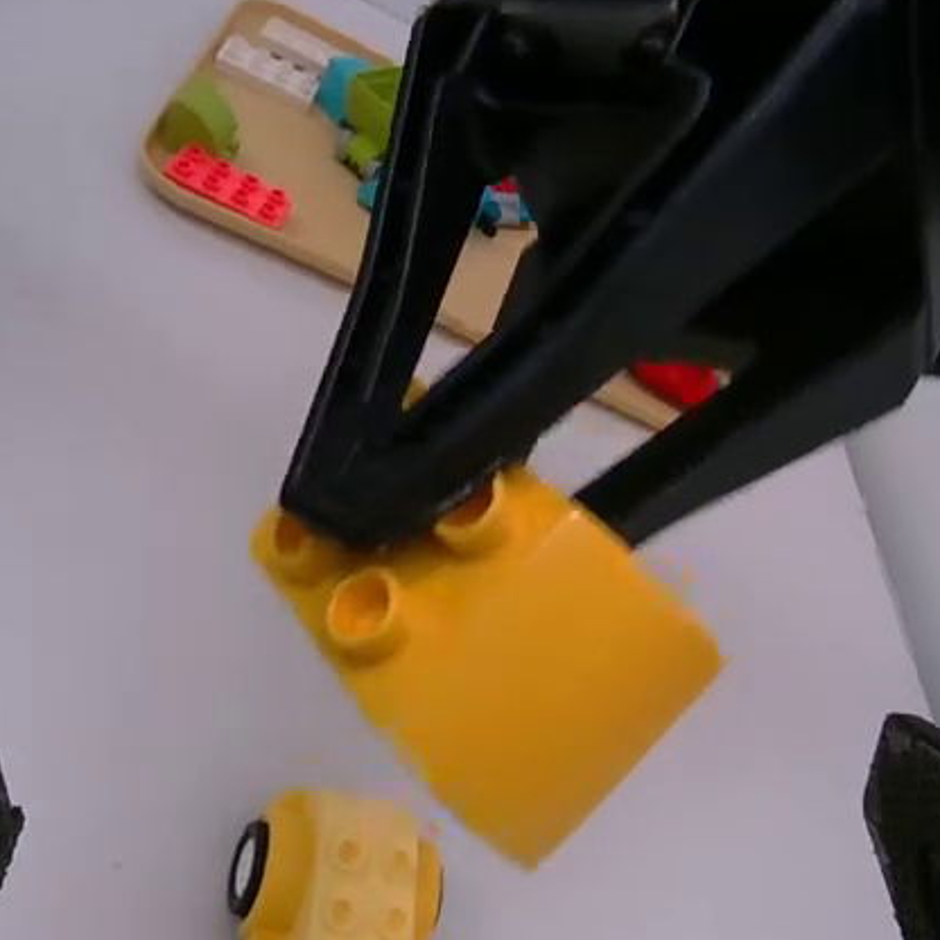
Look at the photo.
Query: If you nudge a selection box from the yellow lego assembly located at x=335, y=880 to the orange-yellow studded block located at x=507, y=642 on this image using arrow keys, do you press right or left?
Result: right
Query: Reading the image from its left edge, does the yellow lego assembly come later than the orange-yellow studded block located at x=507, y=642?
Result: no
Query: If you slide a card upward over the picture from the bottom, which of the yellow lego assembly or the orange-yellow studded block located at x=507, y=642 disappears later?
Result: the orange-yellow studded block
